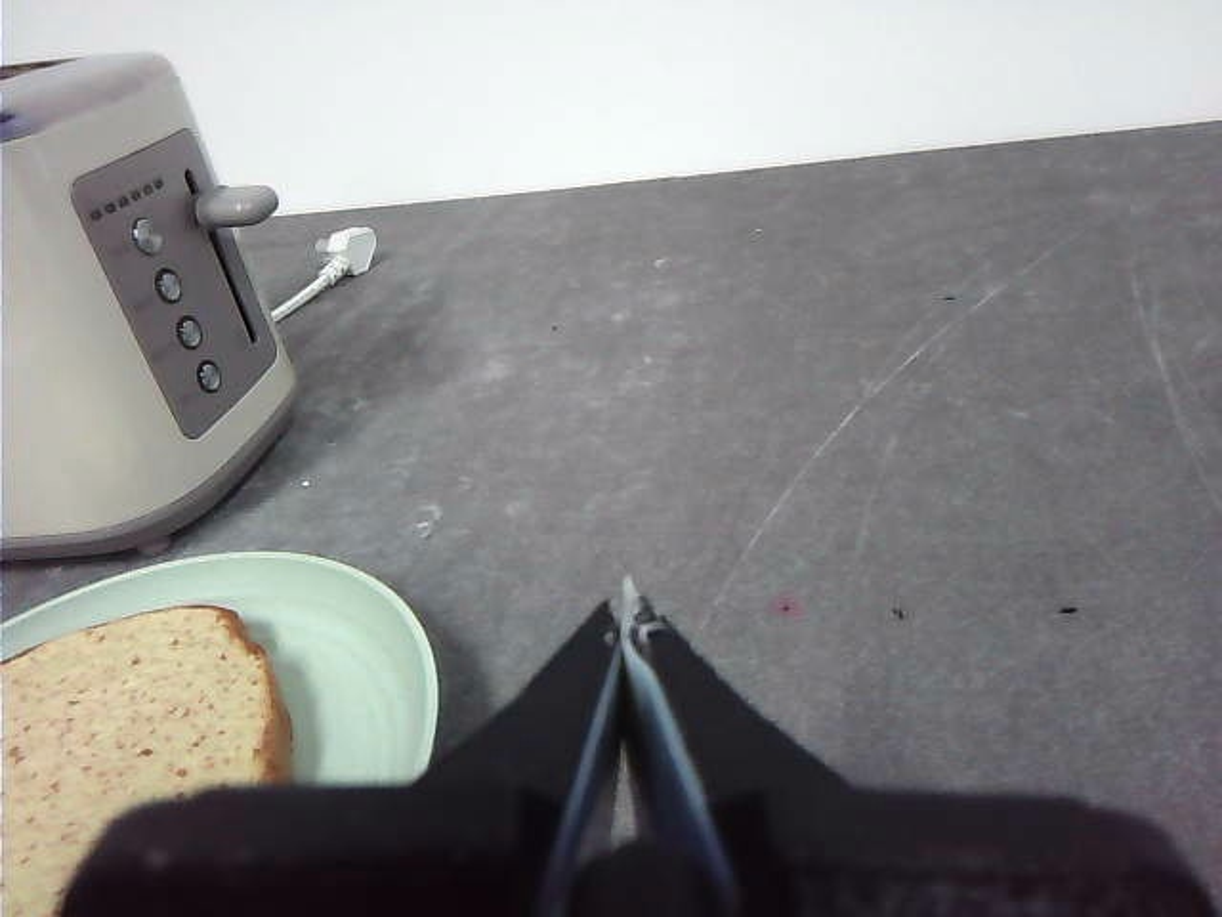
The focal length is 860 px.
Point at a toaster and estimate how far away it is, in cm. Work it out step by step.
Position in the image: (146, 373)
Edge pixels: (147, 54), (147, 545)
Span in pixels = 545 - 54 = 491 px
Actual span ~ 20.3 cm
Distance = focal length * actual span / span in pixels = 860 * 20.3 / 491 = 35.6 cm
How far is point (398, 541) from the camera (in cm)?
36.3
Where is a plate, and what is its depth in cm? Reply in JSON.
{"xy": [346, 644], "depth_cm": 30.2}
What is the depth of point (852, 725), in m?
0.256
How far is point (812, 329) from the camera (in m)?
0.473
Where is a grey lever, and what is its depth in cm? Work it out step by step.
Position in the image: (222, 205)
Edge pixels: (195, 207), (275, 207)
Span in pixels = 275 - 195 = 80 px
Actual span ~ 3.2 cm
Distance = focal length * actual span / span in pixels = 860 * 3.2 / 80 = 34.4 cm
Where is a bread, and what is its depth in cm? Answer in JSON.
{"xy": [155, 705], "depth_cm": 27.0}
